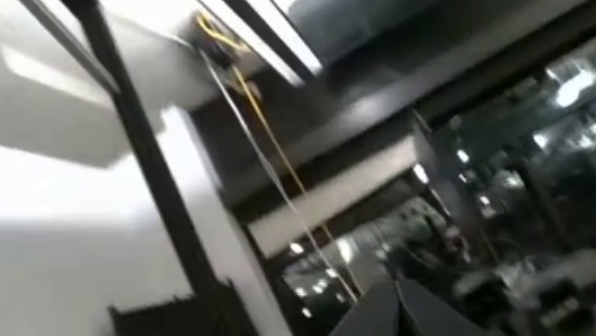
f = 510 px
Check whether the distance from the camera to pixel (x=80, y=226) exceeds 7 meters.
No.

Estimate the camera's range to pixel (x=399, y=127). In m, please.
3.71

Using depth, how far is pixel (x=185, y=165) from pixel (x=65, y=335)? In m, please.
1.46

